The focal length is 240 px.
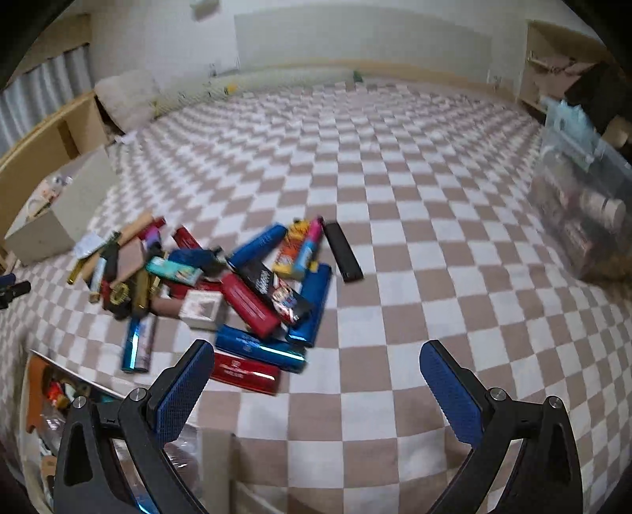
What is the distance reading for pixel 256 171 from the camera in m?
0.372

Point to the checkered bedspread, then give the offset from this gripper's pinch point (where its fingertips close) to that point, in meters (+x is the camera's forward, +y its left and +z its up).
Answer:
[395, 221], offset (0.151, -0.092, 0.097)

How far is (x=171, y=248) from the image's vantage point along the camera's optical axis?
0.283 meters

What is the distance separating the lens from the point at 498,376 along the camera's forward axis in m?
0.156

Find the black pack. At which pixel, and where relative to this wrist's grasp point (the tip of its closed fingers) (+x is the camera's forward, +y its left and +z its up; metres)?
(273, 290), offset (0.079, 0.040, 0.020)

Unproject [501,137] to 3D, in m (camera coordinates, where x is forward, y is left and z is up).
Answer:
(0.463, -0.519, 0.382)

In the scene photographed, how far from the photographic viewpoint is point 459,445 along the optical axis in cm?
12.8

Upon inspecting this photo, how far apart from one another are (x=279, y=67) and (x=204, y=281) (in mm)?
1048

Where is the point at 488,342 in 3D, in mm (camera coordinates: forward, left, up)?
(177, -155, -64)

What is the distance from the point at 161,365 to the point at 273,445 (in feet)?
0.428

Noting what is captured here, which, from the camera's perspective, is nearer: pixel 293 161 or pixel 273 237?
pixel 273 237

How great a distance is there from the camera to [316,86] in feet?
2.407

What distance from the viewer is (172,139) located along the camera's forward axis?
570mm

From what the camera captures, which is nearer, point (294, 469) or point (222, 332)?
point (294, 469)

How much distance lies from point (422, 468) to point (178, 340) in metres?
0.240

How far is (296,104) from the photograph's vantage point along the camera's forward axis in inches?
24.20

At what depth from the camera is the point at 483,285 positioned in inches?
8.45

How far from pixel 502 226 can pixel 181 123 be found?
96.1 centimetres

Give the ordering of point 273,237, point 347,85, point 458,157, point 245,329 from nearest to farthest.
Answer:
point 245,329 < point 273,237 < point 458,157 < point 347,85
